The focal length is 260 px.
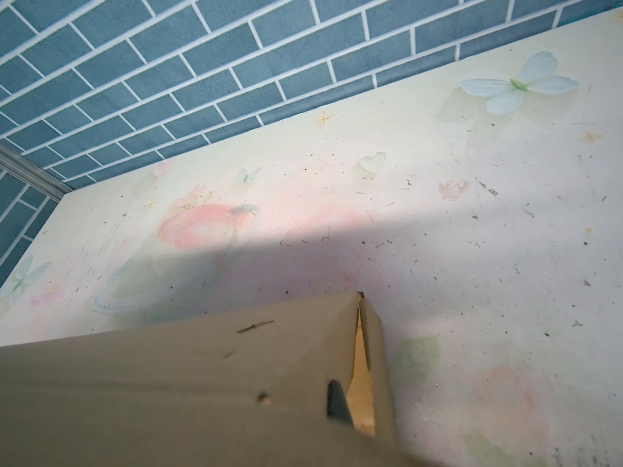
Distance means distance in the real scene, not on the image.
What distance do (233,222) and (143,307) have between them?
15.5 cm

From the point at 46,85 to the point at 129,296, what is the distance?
15.85 inches

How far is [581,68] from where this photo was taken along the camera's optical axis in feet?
0.963

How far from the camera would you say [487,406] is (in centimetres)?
17.1

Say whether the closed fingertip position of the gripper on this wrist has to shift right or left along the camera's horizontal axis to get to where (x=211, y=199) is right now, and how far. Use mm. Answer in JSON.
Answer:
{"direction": "left", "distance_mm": 158}

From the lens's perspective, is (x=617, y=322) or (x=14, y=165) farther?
(x=14, y=165)

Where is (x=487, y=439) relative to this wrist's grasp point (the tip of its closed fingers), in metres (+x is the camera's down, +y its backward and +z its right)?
(0.073, -0.070, 0.113)

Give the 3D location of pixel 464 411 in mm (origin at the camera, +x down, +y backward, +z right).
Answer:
(116, -174, 107)

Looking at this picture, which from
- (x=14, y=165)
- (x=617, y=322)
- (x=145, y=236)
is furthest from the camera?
(x=14, y=165)

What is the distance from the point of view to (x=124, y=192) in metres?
0.545

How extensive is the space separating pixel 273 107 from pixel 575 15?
1.499 ft

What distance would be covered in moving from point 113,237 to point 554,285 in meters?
0.599

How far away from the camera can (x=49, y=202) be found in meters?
0.679

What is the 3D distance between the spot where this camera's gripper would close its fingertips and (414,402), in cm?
13.7

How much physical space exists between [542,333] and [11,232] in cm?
92.7

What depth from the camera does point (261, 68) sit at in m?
0.442

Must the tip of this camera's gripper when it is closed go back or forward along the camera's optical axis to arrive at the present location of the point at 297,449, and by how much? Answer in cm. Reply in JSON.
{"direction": "back", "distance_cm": 4.1}

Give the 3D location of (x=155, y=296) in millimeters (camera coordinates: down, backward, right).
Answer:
(79, -353, -204)

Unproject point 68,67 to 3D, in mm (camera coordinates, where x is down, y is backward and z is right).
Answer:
(-255, -464, -399)

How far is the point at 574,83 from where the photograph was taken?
0.287 m

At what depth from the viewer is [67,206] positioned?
2.012 ft

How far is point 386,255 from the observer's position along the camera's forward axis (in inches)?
10.27

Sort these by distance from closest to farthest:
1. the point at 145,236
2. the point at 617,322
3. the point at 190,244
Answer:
the point at 617,322
the point at 190,244
the point at 145,236

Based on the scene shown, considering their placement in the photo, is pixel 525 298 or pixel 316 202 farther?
pixel 316 202

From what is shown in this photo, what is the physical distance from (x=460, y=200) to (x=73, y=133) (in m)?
0.723

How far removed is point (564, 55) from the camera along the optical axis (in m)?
0.313

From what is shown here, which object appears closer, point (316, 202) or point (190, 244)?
point (316, 202)
